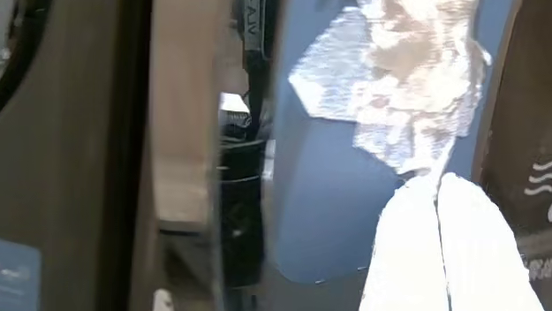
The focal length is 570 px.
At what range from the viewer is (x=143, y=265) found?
2.137 ft

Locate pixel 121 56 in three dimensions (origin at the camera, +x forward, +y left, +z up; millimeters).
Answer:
(682, 161, 105)

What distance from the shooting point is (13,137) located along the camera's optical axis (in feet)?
2.289

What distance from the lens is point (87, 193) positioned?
0.700 meters

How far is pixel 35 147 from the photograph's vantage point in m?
0.693

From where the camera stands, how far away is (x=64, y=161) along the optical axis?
690mm

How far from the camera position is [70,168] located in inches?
27.23

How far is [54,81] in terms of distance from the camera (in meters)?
0.676

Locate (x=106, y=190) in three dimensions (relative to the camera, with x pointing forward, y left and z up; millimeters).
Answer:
(709, 188, -42)

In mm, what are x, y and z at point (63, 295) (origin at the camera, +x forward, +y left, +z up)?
(719, 244, -165)

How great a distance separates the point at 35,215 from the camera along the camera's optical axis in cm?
70.4

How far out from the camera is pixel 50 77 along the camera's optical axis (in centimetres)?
67.6
